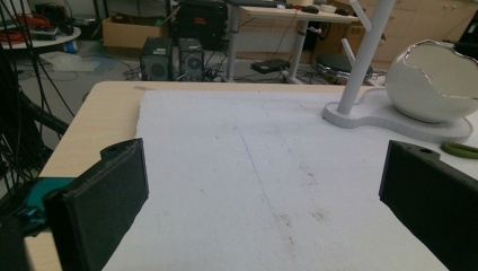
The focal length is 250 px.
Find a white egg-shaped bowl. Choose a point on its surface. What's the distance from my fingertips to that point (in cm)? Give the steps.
Where the fingertips would meet: at (260, 151), depth ≈ 11.4 cm
White egg-shaped bowl: at (412, 82), depth ≈ 35.4 cm
Forward = object depth − fingertip depth = 35.4 − 11.4 = 24.0 cm
Right of the fingertips ≈ 24.3 cm
Down from the fingertips ≈ -8.4 cm
Distance = √(forward² + right² + down²) = √(24.0² + 24.3² + (-8.4)²) = 35.2 cm
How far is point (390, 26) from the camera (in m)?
2.615
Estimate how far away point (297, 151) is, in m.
0.304
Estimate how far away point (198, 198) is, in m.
0.228
